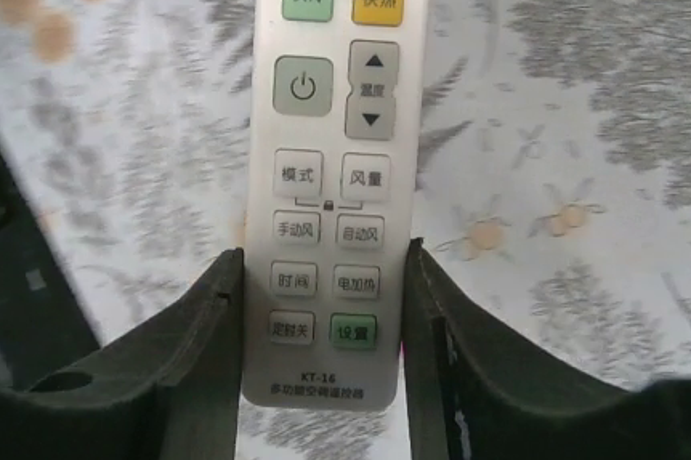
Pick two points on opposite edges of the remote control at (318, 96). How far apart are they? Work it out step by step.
Real size ≈ 3.3 cm
Endpoints: (254, 93), (421, 101)
Size in the image = √((421 − 254)² + (101 − 93)²) = 167 px
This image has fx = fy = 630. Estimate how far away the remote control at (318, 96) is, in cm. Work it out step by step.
Depth = focal length × real size ÷ size in the image = 630 × 3.3 ÷ 167 = 12.4 cm
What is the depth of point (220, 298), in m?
0.11
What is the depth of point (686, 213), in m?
0.24
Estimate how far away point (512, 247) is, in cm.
26.5
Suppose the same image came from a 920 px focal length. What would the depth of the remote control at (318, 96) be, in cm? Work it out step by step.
Depth = focal length × real size ÷ size in the image = 920 × 3.3 ÷ 167 = 18.2 cm
